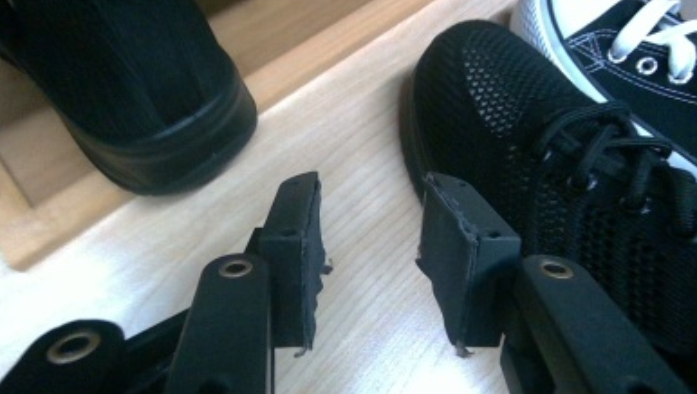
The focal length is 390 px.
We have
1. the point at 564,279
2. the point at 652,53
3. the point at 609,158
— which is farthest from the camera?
the point at 652,53

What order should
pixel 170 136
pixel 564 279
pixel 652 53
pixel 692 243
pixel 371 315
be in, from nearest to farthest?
pixel 564 279
pixel 692 243
pixel 170 136
pixel 371 315
pixel 652 53

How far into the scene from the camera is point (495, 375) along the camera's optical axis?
0.19 metres

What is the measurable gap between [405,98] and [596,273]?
5.92 inches

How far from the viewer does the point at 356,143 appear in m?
0.23

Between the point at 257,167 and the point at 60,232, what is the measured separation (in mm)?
101

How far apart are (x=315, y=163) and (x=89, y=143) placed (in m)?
0.11

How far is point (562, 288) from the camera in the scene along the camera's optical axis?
6.8 cm

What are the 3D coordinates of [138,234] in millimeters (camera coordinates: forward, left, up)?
(196, 108, -19)

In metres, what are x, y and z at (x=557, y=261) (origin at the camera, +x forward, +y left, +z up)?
(0.075, -0.039, -0.012)

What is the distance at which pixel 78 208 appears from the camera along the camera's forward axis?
0.622ft

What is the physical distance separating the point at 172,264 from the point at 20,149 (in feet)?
0.35

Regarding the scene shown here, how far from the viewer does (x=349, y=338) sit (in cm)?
18.8

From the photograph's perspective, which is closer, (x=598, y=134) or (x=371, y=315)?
(x=598, y=134)

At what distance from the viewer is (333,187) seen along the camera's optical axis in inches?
8.62

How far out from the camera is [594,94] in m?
0.23

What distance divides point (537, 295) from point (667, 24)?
245 millimetres

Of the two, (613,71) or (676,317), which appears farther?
(613,71)

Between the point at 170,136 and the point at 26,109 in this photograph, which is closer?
the point at 170,136

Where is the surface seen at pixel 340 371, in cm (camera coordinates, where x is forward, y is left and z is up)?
(18.2, 0.4, -8.1)

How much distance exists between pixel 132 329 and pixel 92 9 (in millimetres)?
136

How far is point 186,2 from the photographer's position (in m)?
0.15

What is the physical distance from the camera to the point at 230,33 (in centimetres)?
25.1
